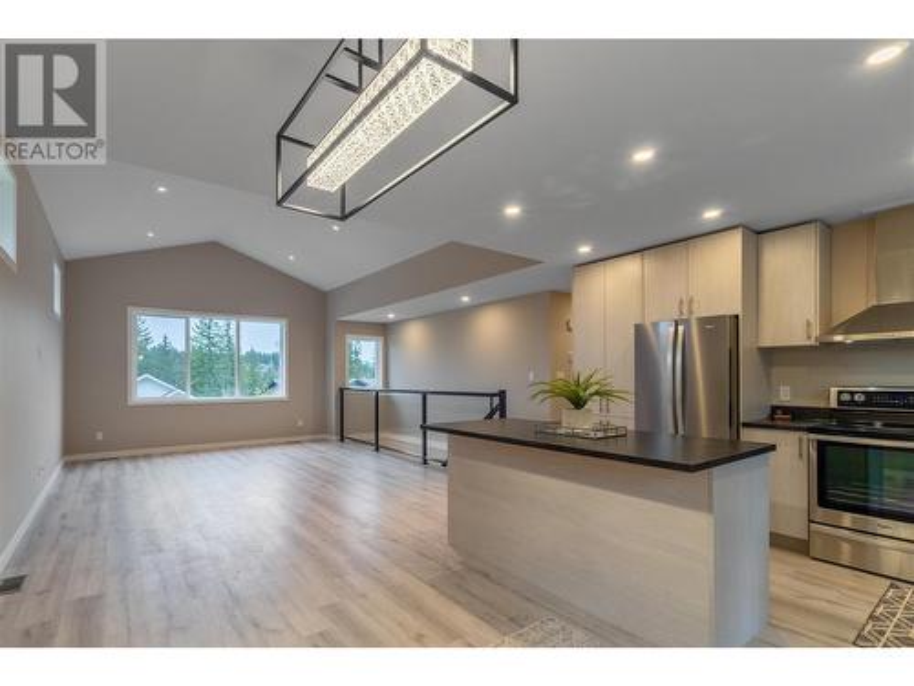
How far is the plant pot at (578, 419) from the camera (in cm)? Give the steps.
Edge pixels: (560, 418), (596, 417)
Real span: about 20.5 cm
Span in pixels = sqrt((596 - 560)^2 + (418 - 417)^2) = 36 px
Focal length: about 480 px
Distance from the camera = focal length * real span / span in pixels = 480 * 20.5 / 36 = 273.3 cm
